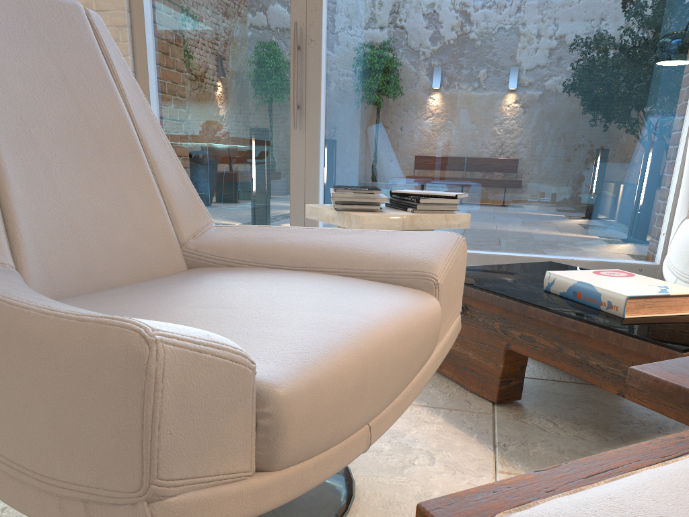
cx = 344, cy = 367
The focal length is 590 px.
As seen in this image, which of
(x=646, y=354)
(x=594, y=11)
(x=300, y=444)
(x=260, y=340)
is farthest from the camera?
(x=594, y=11)

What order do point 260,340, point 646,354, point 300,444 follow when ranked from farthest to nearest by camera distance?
1. point 646,354
2. point 260,340
3. point 300,444

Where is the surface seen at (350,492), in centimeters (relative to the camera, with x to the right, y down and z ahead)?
(1, 27, 126)

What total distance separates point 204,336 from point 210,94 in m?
3.12

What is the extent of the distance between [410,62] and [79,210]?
7.81 ft

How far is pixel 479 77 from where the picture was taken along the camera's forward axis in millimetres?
2989

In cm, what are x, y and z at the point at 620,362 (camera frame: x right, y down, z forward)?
(64, -1, 136)

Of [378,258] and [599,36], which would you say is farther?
[599,36]

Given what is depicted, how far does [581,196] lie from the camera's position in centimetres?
306

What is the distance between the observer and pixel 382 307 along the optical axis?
1.08 meters

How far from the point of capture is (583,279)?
5.21 ft

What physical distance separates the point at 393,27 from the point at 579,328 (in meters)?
2.31

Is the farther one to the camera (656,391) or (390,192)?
(390,192)

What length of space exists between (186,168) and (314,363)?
303 cm

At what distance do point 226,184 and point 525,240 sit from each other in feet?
5.73

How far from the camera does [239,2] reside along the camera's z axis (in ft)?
10.3

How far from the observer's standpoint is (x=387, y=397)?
1.07 m

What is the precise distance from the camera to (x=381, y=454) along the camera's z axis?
4.75 feet

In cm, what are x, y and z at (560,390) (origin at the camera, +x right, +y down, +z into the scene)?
(70, 7, 191)

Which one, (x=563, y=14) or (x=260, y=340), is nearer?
(x=260, y=340)

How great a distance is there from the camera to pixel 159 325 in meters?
0.61

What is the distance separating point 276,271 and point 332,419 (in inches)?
22.9

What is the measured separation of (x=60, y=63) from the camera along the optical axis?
1234 millimetres
